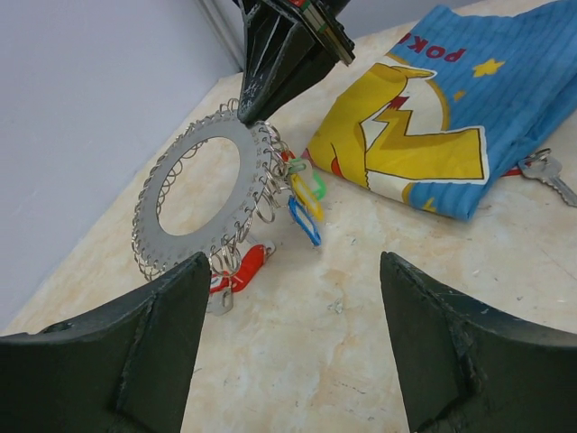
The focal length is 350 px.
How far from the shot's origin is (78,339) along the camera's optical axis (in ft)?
0.202

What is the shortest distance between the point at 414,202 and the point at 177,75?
1.826ft

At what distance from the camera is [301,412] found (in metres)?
0.212

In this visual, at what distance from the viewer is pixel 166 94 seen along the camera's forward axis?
63.6cm

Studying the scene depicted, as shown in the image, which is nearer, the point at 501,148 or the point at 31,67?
the point at 501,148

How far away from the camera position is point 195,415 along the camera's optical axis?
0.243 meters

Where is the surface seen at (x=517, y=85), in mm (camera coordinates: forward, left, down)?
(271, -175, -103)

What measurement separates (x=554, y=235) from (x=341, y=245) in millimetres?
141

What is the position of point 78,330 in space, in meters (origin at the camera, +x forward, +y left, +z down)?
(0.070, 0.043, 0.023)

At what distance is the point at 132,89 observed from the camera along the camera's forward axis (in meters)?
0.584

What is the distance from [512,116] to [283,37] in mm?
174

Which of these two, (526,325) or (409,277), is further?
(409,277)

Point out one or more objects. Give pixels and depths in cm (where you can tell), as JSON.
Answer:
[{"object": "red tag", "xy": [251, 263], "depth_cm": 31.0}, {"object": "keyring", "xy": [252, 185]}]

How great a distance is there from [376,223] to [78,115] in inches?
18.73

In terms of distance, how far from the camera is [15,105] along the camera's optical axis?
455mm

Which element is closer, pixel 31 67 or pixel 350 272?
pixel 350 272

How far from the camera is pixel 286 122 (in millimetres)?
472

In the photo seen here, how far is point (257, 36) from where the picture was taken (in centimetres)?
27.0
